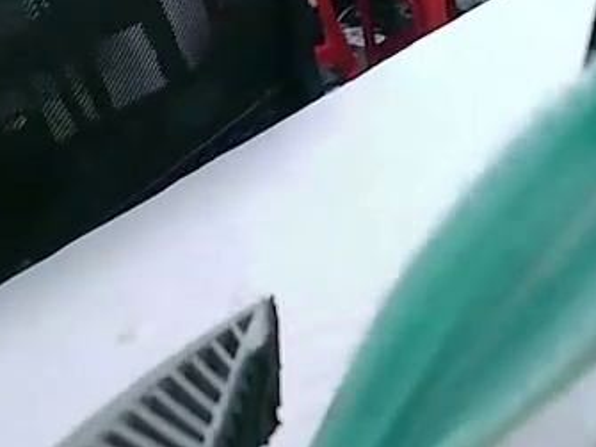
Is the camera more than 0.05 meters away from the spot at pixel x=153, y=387? (Y/N)
=> Y
For my depth test, please say which of the spot at pixel x=385, y=97 and the spot at pixel x=308, y=357 is the farther object.
=> the spot at pixel x=385, y=97
Camera-to-spot at pixel x=64, y=348 range?
=> approx. 0.466 meters
Depth check: is the spot at pixel x=29, y=102 in front of the spot at pixel x=248, y=79 from the camera's point of view? (Y/N)
=> Y
Tell me the distance from the camera to the spot at pixel x=290, y=31.
=> approx. 0.742 meters
Kindly provide the distance between the spot at pixel x=308, y=357 and the spot at pixel x=385, y=97.
=> approx. 0.250 meters
